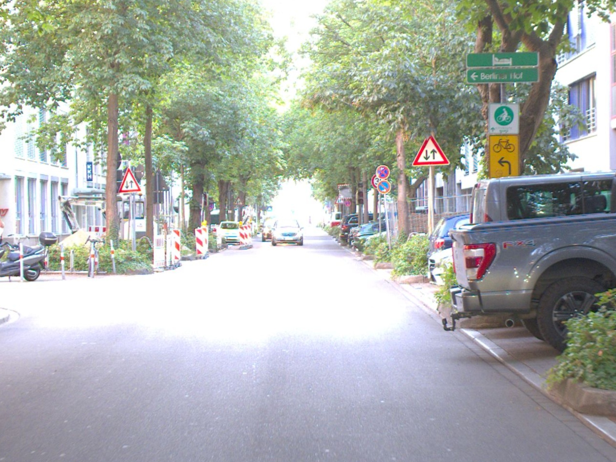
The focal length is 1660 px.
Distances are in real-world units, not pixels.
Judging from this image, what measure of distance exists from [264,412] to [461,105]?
24.3 m

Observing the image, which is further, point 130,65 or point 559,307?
point 130,65

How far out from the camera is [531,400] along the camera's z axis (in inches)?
544

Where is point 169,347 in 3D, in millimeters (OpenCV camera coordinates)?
(-1582, 1334, 19046)

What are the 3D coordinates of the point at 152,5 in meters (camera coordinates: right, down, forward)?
(-4.09, -5.89, 43.74)

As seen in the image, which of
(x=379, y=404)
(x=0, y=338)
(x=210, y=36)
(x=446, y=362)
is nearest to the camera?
(x=379, y=404)

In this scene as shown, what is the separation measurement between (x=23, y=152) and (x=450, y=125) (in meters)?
31.0

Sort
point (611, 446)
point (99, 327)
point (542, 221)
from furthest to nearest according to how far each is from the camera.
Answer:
point (99, 327) → point (542, 221) → point (611, 446)

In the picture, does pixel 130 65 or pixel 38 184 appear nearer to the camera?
pixel 130 65

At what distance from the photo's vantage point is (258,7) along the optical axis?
4742 centimetres

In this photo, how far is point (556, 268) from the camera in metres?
17.4

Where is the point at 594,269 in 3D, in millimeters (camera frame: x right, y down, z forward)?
(3065, 409, 17701)

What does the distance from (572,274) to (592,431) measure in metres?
5.81

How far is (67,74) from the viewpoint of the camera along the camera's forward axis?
1776 inches

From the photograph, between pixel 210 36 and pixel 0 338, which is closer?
pixel 0 338

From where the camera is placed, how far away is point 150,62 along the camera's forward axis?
50233 mm

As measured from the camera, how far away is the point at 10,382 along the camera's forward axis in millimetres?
15619

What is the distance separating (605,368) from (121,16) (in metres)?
32.3

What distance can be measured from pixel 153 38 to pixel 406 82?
11.5m

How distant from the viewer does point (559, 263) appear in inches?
685

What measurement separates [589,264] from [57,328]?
27.3 ft

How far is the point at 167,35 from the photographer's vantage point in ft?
146

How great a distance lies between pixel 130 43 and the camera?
44.3 metres
